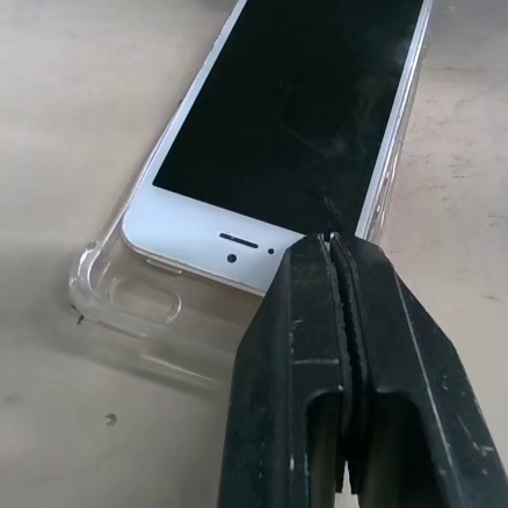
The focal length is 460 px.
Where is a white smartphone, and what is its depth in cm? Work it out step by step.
Pixel: (270, 154)
Edges: (196, 76), (393, 146)
Size in pixels = √((393 - 196)² + (146 - 76)²) = 209 px
True size ≈ 5.3 cm
Distance = focal length × true size / size in pixels = 460 × 5.3 / 209 = 11.7 cm
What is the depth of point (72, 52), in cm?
13.0
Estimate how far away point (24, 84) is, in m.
0.124
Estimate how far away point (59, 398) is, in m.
0.087
